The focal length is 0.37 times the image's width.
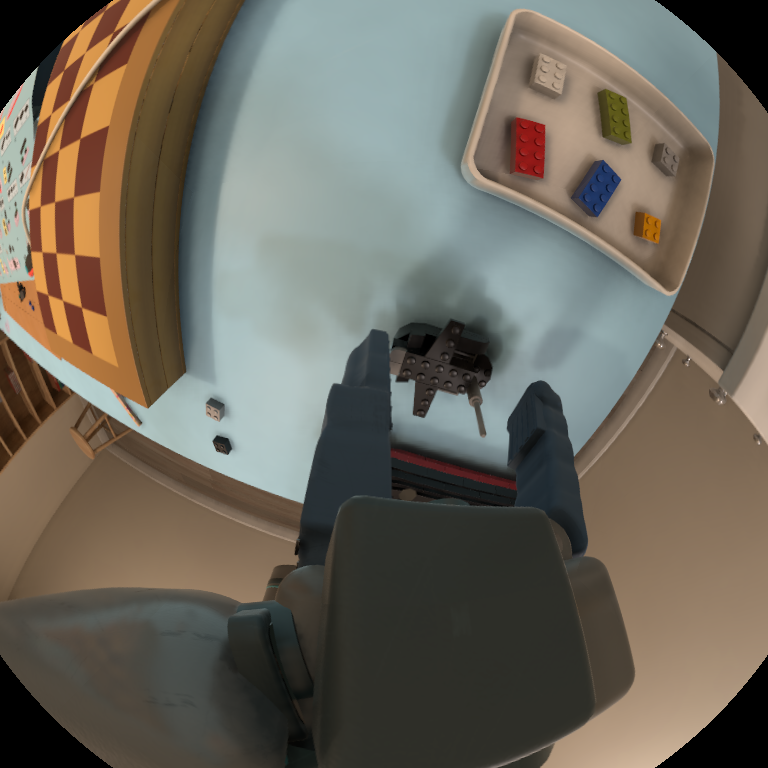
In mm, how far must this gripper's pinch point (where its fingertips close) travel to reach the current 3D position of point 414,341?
19

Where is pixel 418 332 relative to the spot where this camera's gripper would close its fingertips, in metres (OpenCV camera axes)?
(0.019, -0.015, 0.002)

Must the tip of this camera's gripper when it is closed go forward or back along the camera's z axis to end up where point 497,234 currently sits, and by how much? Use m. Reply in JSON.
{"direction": "back", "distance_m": 0.018}

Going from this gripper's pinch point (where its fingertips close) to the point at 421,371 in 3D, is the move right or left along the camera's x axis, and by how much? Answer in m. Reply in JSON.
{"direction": "right", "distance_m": 0.021}

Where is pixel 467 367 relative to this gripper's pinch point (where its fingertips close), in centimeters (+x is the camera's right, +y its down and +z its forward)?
(4.7, 0.4, 0.2)

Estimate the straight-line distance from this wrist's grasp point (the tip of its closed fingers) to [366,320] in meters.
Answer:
0.034

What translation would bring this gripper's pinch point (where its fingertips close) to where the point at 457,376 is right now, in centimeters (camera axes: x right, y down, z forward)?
(4.1, 0.9, 0.2)

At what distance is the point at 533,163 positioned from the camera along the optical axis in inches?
3.77

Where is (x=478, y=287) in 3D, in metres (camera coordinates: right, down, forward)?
(0.054, -0.056, 0.150)

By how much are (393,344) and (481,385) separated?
0.061 meters

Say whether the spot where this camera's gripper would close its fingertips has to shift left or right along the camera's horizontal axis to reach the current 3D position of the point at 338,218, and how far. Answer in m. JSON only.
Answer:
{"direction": "left", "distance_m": 0.025}

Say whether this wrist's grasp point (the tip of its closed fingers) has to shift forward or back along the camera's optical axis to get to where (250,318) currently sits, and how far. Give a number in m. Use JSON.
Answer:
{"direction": "forward", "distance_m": 0.028}

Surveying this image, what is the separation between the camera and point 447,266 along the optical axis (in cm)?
14.6

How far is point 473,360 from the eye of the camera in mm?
156

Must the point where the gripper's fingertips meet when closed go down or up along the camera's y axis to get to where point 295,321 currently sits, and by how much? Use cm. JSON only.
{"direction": "up", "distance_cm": 2.8}

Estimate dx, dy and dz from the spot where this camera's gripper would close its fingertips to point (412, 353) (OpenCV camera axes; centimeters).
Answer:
(1.5, -0.3, -0.2)

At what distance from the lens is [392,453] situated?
8.29 inches

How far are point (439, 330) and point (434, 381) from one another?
3.2 cm

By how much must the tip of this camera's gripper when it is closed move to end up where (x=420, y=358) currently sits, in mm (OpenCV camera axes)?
(20, 0, -2)

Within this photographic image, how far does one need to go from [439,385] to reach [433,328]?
0.034 metres
